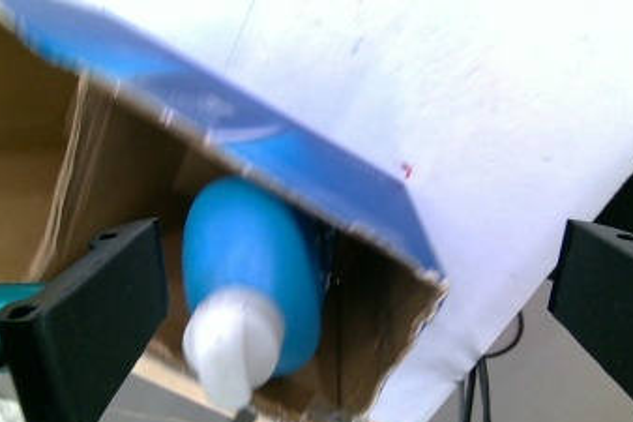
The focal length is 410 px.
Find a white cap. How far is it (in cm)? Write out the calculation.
Position in the image: (235, 329)
Endpoints: (207, 395), (258, 293)
Size in pixels = √((258 - 207)² + (395 - 293)²) = 114 px
True size ≈ 3.6 cm
Depth = focal length × true size / size in pixels = 410 × 3.6 / 114 = 12.9 cm
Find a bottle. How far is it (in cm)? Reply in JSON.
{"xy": [253, 274], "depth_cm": 14.8}
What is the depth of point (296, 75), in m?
0.29
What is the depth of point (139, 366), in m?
0.38
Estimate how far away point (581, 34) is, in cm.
26.8
